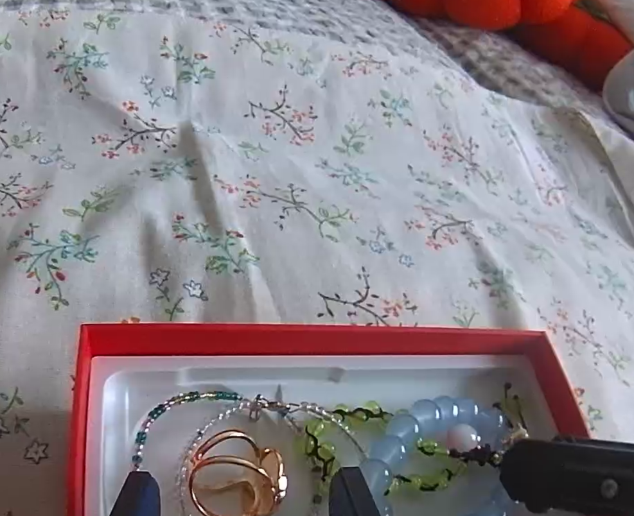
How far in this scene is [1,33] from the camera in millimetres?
315

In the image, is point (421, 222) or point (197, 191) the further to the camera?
point (421, 222)

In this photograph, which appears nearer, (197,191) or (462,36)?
(197,191)

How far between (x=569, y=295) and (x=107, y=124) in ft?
1.128

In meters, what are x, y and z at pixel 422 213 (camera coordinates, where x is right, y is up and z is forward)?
(0.070, 0.030, 0.334)

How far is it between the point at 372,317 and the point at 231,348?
105 mm

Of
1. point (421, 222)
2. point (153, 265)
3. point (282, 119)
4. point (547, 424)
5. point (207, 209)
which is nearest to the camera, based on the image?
point (547, 424)

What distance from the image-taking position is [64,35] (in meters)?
0.332

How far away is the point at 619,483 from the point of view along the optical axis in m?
0.102

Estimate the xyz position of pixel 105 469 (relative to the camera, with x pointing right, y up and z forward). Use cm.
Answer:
(-6.0, -5.9, 12.6)

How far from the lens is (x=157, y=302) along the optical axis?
0.730 ft

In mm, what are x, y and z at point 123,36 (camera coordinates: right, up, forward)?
(-143, 180, 354)

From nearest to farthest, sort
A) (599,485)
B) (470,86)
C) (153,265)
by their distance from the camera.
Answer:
1. (599,485)
2. (153,265)
3. (470,86)

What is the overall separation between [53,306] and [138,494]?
0.135 metres

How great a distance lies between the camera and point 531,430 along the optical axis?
18.1 centimetres

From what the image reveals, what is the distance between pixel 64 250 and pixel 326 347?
137mm

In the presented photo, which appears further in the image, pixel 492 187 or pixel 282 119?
pixel 492 187

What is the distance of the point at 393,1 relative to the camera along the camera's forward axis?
2.416 feet

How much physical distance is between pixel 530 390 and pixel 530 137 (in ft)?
1.251

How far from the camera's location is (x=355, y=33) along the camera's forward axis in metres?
0.486

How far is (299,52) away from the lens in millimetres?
411

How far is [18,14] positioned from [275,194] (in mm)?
265

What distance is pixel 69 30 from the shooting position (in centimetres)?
33.6
